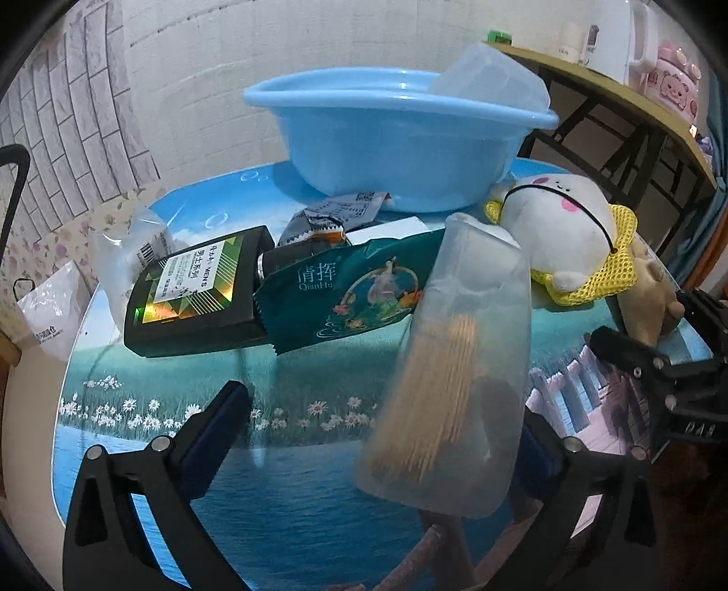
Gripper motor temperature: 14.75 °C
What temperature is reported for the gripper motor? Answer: 14.75 °C
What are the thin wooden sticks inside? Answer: The thin wooden sticks are inside a translucent plastic container.
Camera distance of the translucent container at x=492, y=82 (m)? Answer: 0.109 metres
Tell me the distance from the viewpoint to the round table at x=291, y=496. Answer in m. Answer: 0.088 metres
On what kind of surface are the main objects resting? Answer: A table with a printed landscape design
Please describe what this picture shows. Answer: A gripper is positioned around a translucent container of wooden sticks on a scenic-printed table, with a light blue basin, a black bottle-like item, a teal packet and a white plush toy nearby.
Does the light blue basin at x=401, y=146 lie beyond 0.2 metres of the camera? Answer: no
